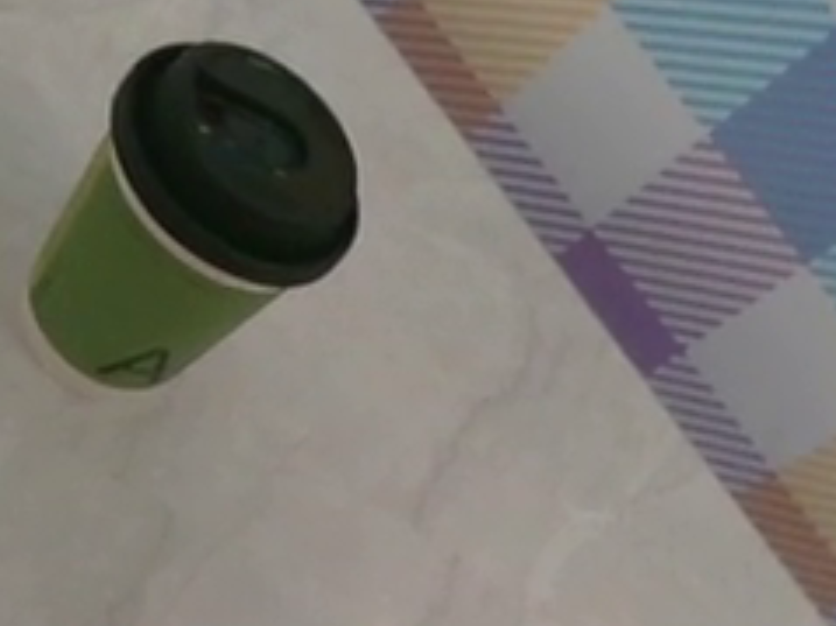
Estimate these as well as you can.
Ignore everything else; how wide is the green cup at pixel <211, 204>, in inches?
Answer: Best guess: 3.2 in.
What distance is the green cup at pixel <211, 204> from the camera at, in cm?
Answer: It's roughly 41.4 cm from the lens.
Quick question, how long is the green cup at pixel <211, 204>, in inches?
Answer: close to 4.8 in
